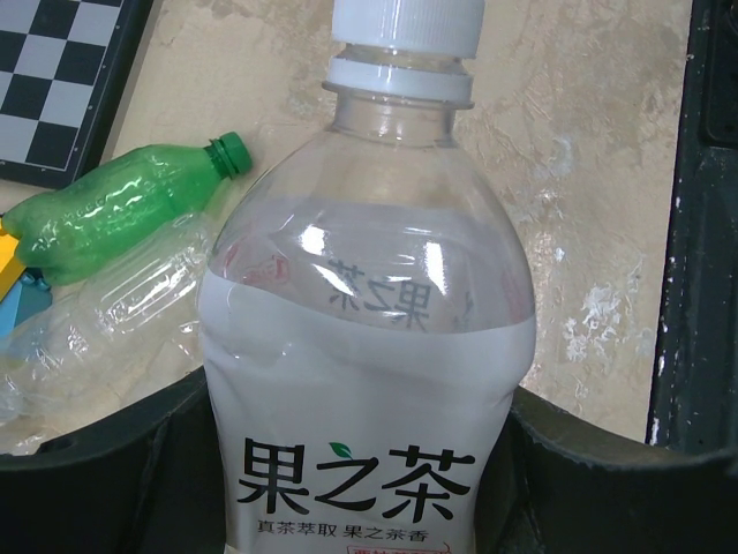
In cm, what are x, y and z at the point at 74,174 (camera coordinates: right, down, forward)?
(-22.8, -8.0, 33.6)

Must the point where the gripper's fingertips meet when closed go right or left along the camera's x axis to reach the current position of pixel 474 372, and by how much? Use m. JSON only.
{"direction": "right", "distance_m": 0.026}

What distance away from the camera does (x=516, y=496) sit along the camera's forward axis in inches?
3.18

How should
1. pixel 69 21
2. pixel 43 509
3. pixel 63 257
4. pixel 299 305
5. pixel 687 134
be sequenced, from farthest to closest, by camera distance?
pixel 69 21 → pixel 687 134 → pixel 63 257 → pixel 299 305 → pixel 43 509

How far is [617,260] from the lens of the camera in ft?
1.020

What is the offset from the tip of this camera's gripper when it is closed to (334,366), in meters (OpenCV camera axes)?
(0.001, -0.009, -0.065)

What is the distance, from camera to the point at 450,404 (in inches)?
3.24

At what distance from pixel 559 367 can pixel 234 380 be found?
10.42 inches

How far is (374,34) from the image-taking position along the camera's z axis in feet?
0.262

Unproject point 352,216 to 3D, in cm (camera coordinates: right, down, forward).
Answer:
(-0.5, -1.2, 8.5)

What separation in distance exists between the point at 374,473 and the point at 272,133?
1.027ft

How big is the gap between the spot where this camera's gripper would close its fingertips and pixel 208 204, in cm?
23.3

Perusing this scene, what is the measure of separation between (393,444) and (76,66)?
41.1cm

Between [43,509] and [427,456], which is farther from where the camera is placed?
[427,456]

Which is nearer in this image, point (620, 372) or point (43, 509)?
point (43, 509)

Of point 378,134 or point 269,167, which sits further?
point 269,167

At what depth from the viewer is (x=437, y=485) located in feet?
0.293

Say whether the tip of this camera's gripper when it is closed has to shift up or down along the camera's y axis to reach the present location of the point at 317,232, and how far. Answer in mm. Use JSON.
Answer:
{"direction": "up", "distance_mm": 33}

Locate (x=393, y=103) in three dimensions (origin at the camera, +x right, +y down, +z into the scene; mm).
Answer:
(3, -34, 85)

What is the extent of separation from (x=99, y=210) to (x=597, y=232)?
338mm

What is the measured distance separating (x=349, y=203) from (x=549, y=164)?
0.931ft

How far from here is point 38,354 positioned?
28.2 centimetres

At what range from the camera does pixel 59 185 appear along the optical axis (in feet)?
1.101

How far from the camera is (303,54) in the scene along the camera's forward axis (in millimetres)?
360

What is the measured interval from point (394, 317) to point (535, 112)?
1.019 ft

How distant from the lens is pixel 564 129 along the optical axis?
33.1 cm

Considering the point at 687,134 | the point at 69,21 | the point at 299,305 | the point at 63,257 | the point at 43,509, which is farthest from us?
the point at 69,21
